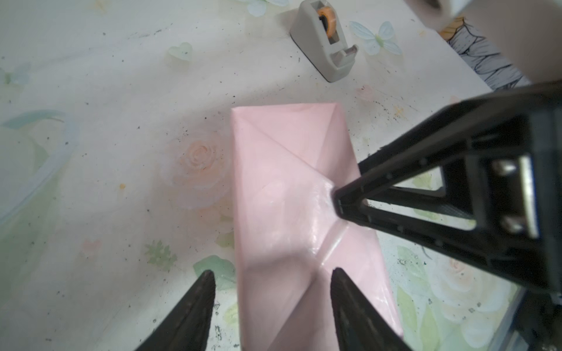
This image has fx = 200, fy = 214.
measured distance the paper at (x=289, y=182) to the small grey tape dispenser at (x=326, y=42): 11in
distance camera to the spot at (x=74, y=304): 7in
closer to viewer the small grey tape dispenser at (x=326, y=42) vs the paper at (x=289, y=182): The paper
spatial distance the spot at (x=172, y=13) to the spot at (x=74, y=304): 15in
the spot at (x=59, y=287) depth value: 7in
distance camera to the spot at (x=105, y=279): 7in
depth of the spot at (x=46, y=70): 10in
